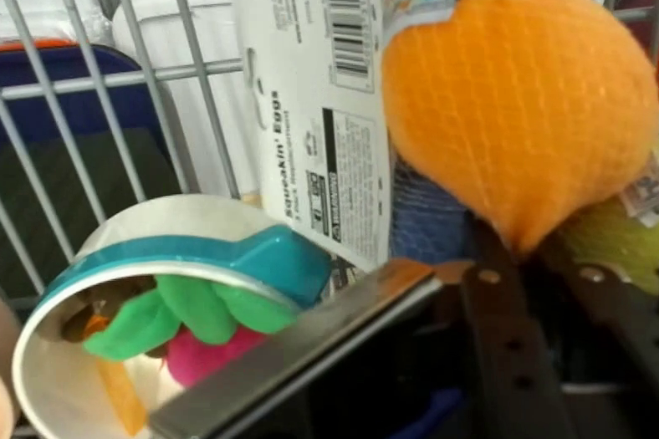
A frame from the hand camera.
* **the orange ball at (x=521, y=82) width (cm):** 6.0
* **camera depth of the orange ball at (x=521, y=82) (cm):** 14.0
